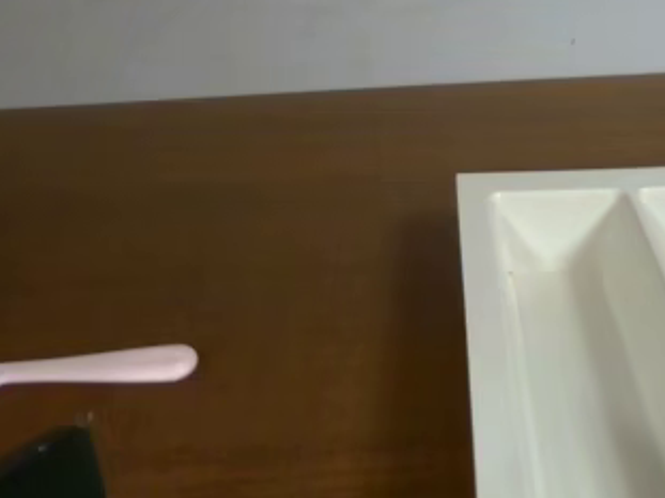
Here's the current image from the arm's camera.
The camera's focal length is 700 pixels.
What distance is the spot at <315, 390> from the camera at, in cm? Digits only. 33.6
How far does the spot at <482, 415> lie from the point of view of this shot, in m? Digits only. 0.246
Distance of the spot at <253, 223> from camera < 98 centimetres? yes
